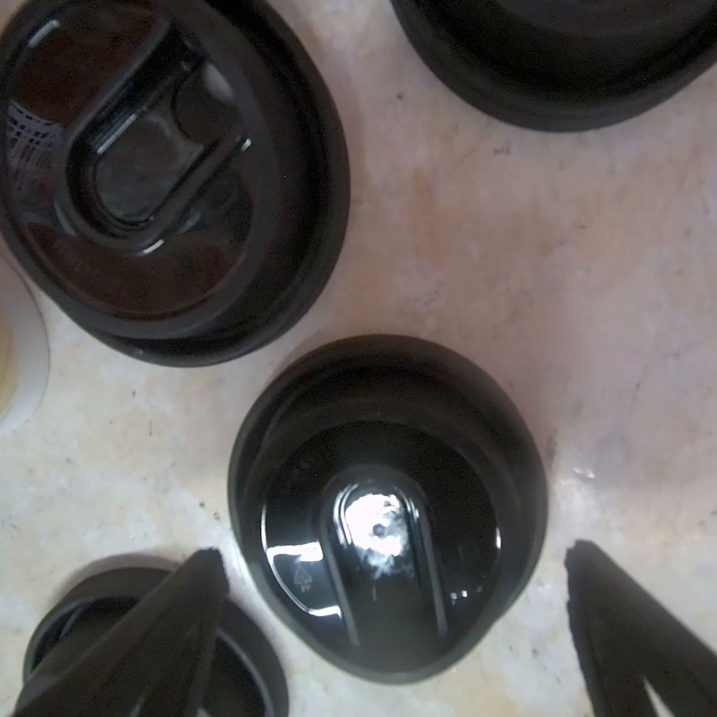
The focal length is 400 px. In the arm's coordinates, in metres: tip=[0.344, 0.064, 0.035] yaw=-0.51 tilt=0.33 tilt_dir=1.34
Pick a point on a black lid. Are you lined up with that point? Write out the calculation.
Black lid: pixel (387, 508)
Where the gripper would land: (395, 559)
Gap right in the picture ≈ -0.002 m
Gap up in the picture ≈ 0.014 m
Picture right, in the arm's axes = (cos(yaw), sin(yaw)) = (cos(-0.51), sin(-0.51)) = (0.873, -0.488)
Picture up, in the arm's axes = (-sin(yaw), cos(yaw)) = (0.488, 0.873)
Move = gap right × picture right + gap up × picture up = -0.002 × (0.873, -0.488) + 0.014 × (0.488, 0.873) = (0.005, 0.013) m
Target = tip + move = (0.344, 0.064) + (0.005, 0.013) = (0.349, 0.077) m
Distance to move = √(0.005² + 0.013²) = 0.014 m
Lined up (within 0.02 m)? 0.014 < 0.02, so yes
